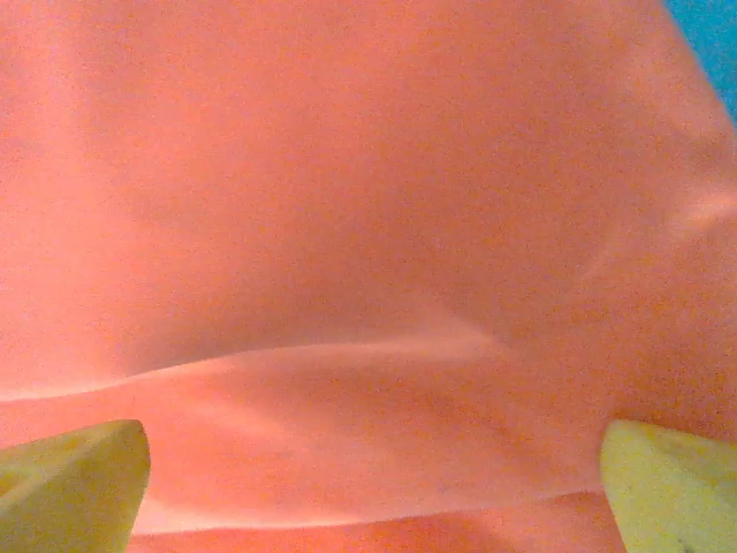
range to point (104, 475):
3.1 inches
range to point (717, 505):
2.5 inches
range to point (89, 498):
3.0 inches
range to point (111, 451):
3.2 inches
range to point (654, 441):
3.1 inches
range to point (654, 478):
3.0 inches
